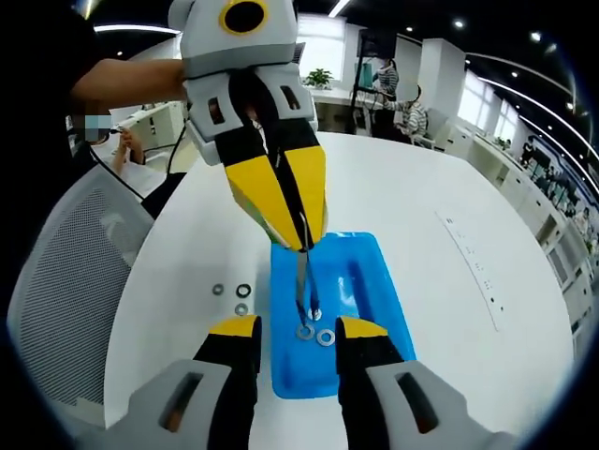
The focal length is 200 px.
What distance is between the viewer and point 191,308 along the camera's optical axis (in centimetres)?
19.8

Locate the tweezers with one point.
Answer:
(301, 281)

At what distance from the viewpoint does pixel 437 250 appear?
0.935ft

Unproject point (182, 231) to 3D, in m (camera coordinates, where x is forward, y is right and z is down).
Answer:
(0.286, -0.195, 0.003)

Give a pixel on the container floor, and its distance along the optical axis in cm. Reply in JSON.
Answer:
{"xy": [360, 272], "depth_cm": 24.3}

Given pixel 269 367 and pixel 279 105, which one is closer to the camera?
pixel 279 105

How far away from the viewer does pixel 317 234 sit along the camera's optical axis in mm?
91

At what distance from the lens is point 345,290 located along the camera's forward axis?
0.231m

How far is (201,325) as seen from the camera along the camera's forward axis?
18.6 centimetres

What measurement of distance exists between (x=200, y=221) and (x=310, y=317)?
0.233m

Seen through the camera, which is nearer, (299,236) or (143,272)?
(299,236)

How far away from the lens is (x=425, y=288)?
0.233m

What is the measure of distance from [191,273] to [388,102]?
2.191 metres

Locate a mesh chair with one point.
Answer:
(65, 281)

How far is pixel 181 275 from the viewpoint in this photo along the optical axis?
0.229m

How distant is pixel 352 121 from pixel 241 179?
2.266 meters

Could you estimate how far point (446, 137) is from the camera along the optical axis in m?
2.633

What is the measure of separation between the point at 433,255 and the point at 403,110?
6.652ft

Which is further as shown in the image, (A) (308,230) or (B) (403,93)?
(B) (403,93)

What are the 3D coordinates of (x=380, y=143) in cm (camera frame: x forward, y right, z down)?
(64.2, 29.4, -31.5)

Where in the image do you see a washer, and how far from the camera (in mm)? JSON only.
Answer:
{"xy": [307, 331], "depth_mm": 191}
